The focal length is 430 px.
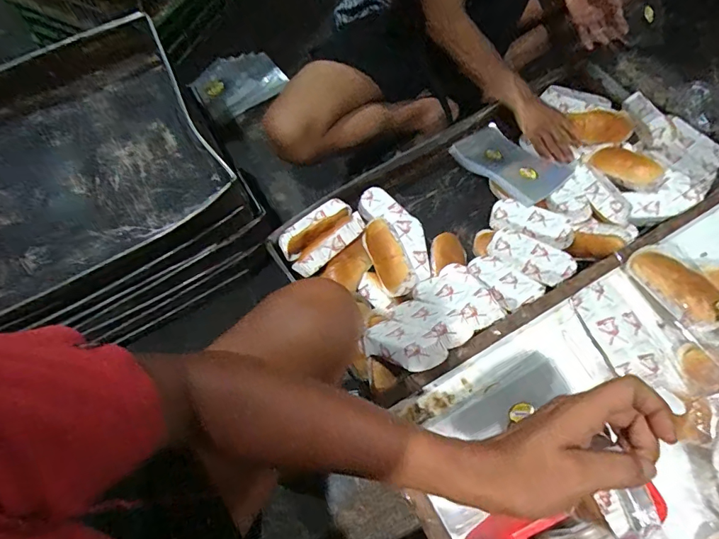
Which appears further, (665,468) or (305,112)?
(305,112)

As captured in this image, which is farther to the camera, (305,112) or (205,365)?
(305,112)

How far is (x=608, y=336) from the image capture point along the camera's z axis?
58.1cm

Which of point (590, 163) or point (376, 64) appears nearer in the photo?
point (590, 163)

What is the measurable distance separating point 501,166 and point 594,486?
743 millimetres

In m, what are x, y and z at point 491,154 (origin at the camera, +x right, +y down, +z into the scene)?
(0.278, -0.242, 0.912)

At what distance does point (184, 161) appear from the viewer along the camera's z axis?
768 mm

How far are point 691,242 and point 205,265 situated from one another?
32.63 inches

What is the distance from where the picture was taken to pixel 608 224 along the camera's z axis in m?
0.767

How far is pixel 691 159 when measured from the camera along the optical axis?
0.824m

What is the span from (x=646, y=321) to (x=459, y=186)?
417mm

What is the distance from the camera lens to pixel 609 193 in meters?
0.762

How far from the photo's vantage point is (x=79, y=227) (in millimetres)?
741

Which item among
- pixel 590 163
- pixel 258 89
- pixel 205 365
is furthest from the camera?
pixel 258 89

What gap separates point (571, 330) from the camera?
627 mm

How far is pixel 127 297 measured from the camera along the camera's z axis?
751mm

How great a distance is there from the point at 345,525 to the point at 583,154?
85.5cm

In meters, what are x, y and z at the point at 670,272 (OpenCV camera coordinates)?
(0.437, 0.004, 0.606)

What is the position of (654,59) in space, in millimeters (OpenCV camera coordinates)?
(862, -614, 1258)

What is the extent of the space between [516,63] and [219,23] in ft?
3.215

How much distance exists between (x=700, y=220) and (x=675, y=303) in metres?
0.219

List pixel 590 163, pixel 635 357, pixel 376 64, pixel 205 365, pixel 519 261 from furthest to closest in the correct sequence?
pixel 376 64
pixel 590 163
pixel 519 261
pixel 635 357
pixel 205 365

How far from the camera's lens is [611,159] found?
0.827 meters
